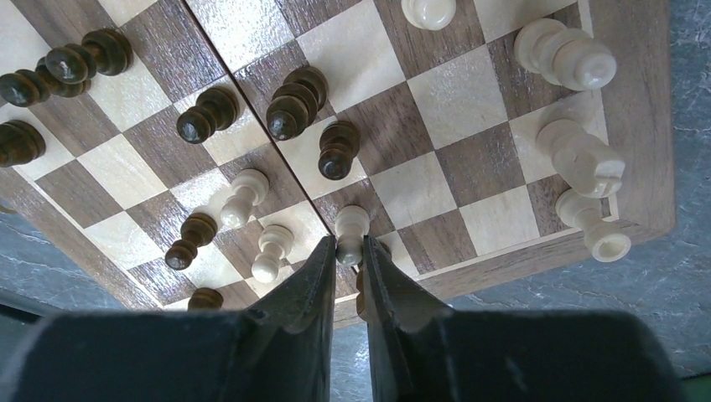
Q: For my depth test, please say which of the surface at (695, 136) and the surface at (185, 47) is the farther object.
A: The surface at (695, 136) is the farther one.
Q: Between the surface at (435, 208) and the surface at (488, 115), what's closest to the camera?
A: the surface at (488, 115)
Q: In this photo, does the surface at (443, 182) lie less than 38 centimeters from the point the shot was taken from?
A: Yes
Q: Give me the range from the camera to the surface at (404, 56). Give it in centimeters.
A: It's about 12.8 centimeters away.
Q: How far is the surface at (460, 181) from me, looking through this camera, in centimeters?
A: Approximately 15.4 centimeters.
